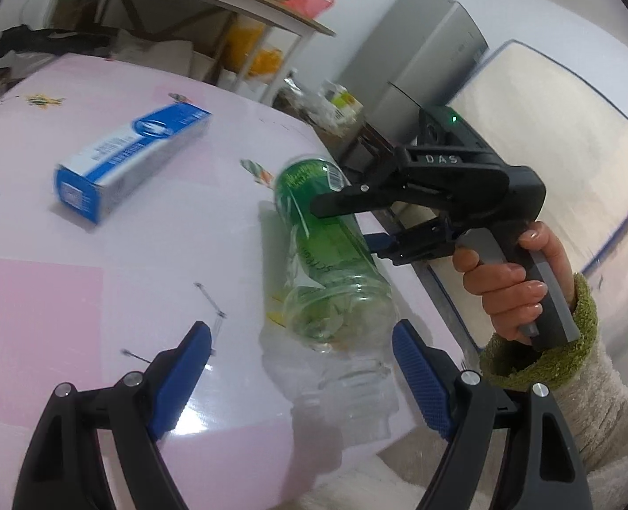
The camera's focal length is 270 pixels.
the surface at column 248, row 158-the surface at column 342, row 417 closer to camera: The surface at column 342, row 417.
depth reading for the surface at column 413, row 33: 133.3 cm.
distance camera to the surface at column 101, row 95: 23.9 cm.
lens-to-surface at column 310, row 73 distance: 186.1 cm.
direct distance the surface at column 101, row 95–the surface at column 248, row 158: 24.6 cm.
